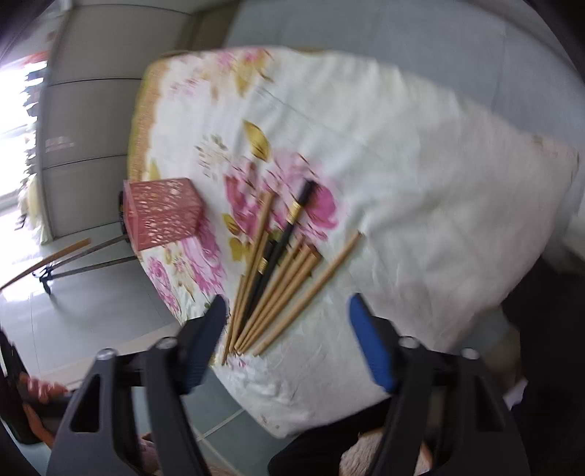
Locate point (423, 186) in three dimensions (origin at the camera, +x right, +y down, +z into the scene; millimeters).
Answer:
(81, -33, 114)

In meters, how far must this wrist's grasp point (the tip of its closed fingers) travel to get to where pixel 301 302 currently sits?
0.077

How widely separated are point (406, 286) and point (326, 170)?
100 millimetres

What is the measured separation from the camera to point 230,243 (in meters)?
0.255

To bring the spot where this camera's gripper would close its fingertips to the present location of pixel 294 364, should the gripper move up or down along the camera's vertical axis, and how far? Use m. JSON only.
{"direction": "down", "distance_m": 0.107}

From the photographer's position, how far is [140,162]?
0.425m

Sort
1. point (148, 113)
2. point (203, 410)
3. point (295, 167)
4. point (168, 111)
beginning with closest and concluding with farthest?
point (295, 167) < point (168, 111) < point (148, 113) < point (203, 410)

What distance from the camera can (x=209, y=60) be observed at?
0.699 feet

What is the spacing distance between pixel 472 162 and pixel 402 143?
0.046 meters

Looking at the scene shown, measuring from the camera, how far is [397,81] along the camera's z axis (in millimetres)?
104

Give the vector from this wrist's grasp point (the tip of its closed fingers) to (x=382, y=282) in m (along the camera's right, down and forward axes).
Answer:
(0.066, -0.008, 0.019)

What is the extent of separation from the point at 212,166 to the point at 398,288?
0.231 m

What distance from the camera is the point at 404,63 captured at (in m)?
0.096

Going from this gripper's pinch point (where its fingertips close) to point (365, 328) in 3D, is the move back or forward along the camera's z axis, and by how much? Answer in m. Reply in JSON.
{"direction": "back", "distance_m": 0.037}

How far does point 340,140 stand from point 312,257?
0.309ft

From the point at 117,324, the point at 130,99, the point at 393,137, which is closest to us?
the point at 393,137

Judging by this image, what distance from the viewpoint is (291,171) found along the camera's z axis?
0.581 feet

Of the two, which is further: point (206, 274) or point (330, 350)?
point (206, 274)

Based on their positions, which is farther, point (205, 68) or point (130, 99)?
point (130, 99)

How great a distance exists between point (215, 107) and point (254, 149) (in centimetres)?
9.2

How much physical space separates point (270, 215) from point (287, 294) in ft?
0.247

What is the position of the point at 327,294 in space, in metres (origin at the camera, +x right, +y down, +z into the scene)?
(0.033, 0.044, 0.184)

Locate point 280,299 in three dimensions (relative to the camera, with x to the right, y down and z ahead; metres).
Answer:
(-0.008, 0.057, 0.218)

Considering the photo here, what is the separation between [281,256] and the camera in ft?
0.679

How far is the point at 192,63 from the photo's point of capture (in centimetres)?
23.9

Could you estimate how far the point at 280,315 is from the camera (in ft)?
0.752

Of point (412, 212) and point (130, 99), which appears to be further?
point (130, 99)
